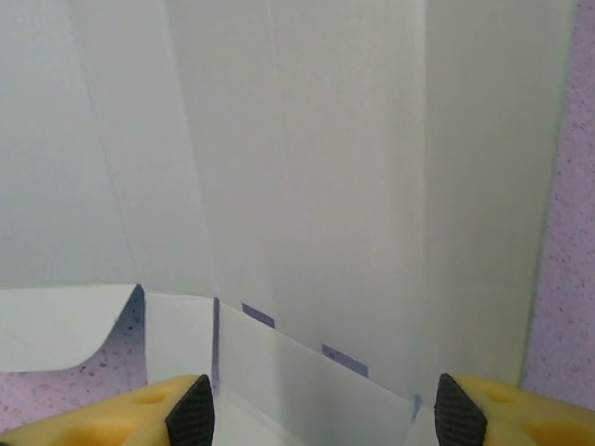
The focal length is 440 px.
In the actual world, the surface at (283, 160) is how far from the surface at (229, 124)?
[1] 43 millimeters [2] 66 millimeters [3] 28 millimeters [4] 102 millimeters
3
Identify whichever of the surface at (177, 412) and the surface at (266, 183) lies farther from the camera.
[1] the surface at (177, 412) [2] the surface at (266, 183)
2
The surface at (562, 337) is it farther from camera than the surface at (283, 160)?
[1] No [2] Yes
2
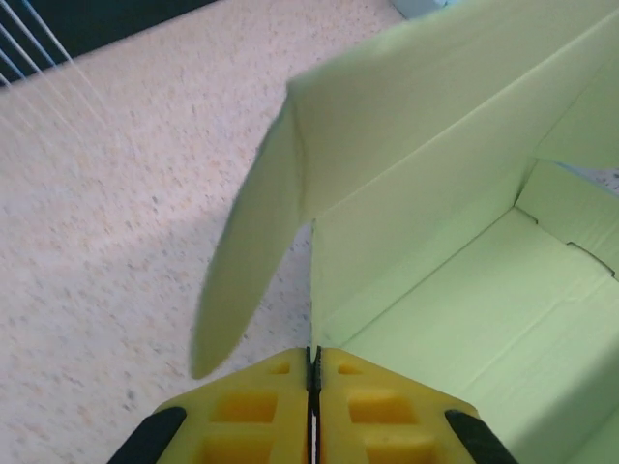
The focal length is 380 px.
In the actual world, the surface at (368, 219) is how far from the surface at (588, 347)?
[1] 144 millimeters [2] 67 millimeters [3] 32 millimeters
1
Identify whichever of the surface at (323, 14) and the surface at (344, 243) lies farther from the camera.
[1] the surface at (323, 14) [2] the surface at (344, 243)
1
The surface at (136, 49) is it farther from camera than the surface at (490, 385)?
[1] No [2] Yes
2
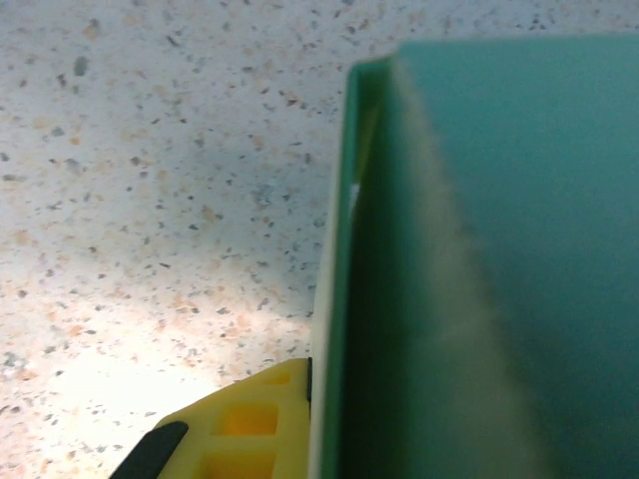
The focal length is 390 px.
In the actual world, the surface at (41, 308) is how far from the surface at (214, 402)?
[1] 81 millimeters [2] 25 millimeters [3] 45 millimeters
1
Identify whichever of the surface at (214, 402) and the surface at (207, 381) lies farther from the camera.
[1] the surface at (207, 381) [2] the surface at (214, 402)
1
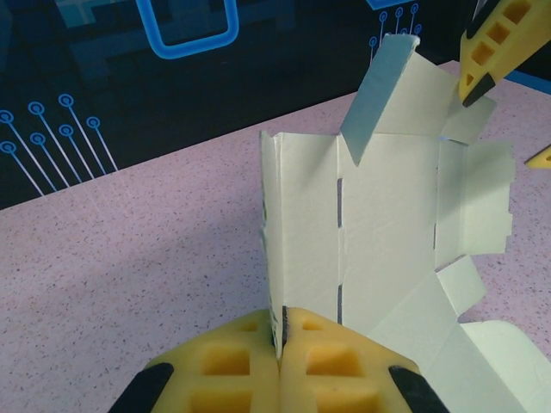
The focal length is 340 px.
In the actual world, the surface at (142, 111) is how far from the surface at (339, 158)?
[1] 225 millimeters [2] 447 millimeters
2
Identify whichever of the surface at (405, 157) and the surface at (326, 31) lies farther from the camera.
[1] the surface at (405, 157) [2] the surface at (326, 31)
2
